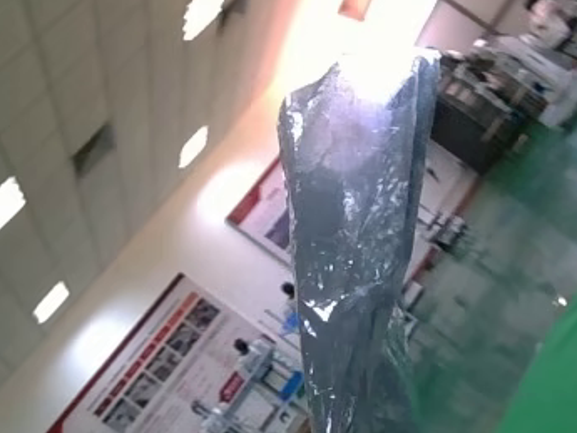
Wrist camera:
- distance camera point (x=186, y=420)
(Unit: feet)
= 22.1
- point (x=32, y=380) vs point (x=457, y=403), which is further away
= point (x=32, y=380)
- If you measured straight from point (x=27, y=159) to point (x=32, y=380) with a ruler, what would you get in feet?
= 10.1
- Guess how far point (x=239, y=365) is from the lens. (Unit: feet)
= 22.5
- Ranking point (x=251, y=403) and point (x=27, y=159) by distance from the camera, which comes out farther?
= point (x=251, y=403)
- Looking at this photo, what's the depth of point (x=490, y=373) in feet?
= 13.0
- Please determine how far apart point (x=457, y=403) and point (x=490, y=373) are. (Unit: feet)
= 1.2
- So how far is point (x=239, y=365) from point (x=186, y=420) in feet?
= 2.6
